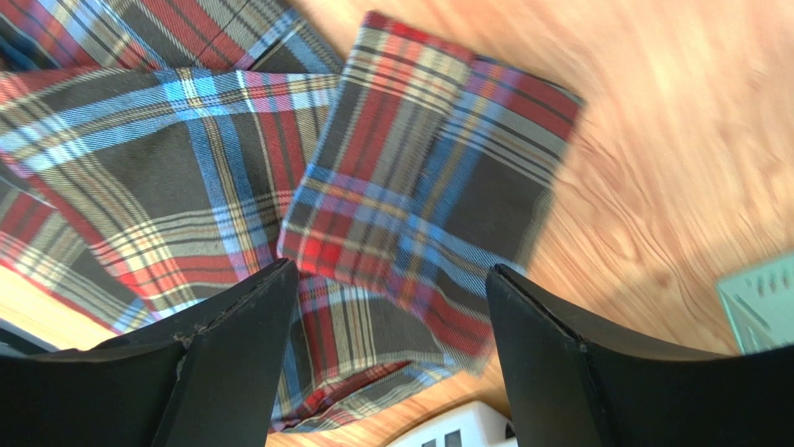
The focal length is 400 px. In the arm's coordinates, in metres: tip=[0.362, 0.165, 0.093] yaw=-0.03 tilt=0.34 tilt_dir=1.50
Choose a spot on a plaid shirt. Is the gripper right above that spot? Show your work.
Plaid shirt: at (213, 153)
Spot straight below the gripper: (390, 203)
Gap right in the picture ≈ -0.085 m
Gap up in the picture ≈ 0.022 m
Picture right, in the arm's axes = (cos(yaw), sin(yaw)) = (cos(-0.03), sin(-0.03)) = (1.000, -0.030)
Picture up, in the arm's axes = (-sin(yaw), cos(yaw)) = (0.030, 1.000)
Move = gap right * picture right + gap up * picture up = -0.085 * (1.000, -0.030) + 0.022 * (0.030, 1.000) = (-0.084, 0.025) m
New position = tip + move = (0.362, 0.165) + (-0.084, 0.025) = (0.278, 0.190) m
Distance to move = sqrt((-0.084)^2 + 0.025^2) = 0.088 m
Lined up (within 0.02 m)? 0.088 >= 0.02, so no
